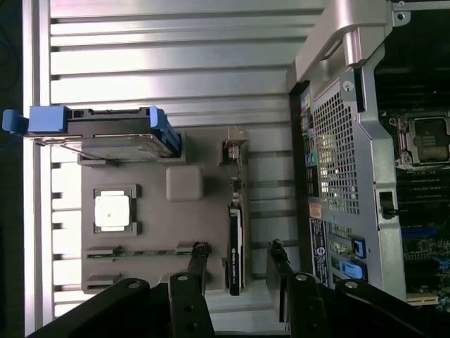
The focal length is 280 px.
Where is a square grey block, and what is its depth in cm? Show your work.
Location: (183, 179)
Opposite edges: (166, 183), (202, 183)
Size in the image = 202 − 166 = 36 px
Real size ≈ 3.0 cm
Depth = focal length × real size / size in the image = 280 × 3.0 / 36 = 23.3 cm
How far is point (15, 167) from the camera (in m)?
1.28
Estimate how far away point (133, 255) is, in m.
0.34
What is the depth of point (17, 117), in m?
0.21
